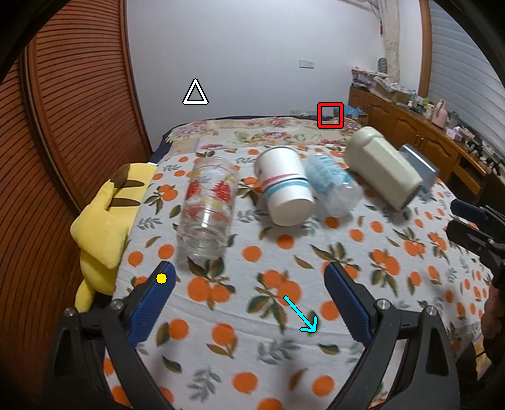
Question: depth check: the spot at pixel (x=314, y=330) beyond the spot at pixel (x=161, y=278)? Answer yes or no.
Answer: Yes

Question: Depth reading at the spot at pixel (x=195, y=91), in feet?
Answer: 5.5 feet

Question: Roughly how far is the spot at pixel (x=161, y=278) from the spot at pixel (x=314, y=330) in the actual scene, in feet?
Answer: 0.5 feet

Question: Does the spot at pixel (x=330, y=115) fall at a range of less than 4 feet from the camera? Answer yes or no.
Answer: No

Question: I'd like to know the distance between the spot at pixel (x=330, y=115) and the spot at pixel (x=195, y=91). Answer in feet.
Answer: 5.3 feet

